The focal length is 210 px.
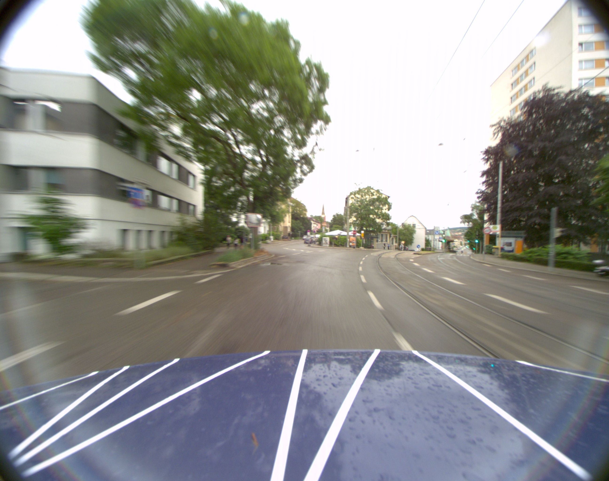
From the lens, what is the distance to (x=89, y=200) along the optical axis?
442 inches

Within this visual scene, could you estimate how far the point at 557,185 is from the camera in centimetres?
2354

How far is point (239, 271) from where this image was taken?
1057 centimetres

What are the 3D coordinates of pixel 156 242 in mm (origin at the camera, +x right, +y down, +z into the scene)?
(-11851, -20, 16990)

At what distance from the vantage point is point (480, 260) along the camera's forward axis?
1889 centimetres

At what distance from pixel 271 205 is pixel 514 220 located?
30095 millimetres

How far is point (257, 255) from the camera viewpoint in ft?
50.1

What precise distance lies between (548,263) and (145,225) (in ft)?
102

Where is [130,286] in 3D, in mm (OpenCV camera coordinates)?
(-5730, 1413, 7005)

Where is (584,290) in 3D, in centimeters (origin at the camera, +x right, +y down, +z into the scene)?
(1058, 181, 811)

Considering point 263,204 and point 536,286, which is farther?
point 263,204

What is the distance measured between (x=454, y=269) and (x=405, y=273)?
437 centimetres

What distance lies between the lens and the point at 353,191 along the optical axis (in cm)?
5607

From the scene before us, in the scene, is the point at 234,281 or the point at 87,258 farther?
the point at 87,258

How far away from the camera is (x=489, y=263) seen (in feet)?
55.2

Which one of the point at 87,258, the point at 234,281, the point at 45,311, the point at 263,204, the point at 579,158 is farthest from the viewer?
the point at 579,158

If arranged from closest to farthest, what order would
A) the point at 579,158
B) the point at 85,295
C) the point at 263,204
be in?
the point at 85,295
the point at 263,204
the point at 579,158

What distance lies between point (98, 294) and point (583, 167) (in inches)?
1542

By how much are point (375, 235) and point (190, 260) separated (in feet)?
137

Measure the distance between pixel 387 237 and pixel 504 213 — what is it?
94.0ft

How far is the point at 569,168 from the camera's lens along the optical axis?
22799mm

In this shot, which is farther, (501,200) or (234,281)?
(501,200)

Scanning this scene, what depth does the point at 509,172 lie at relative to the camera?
27.5 m
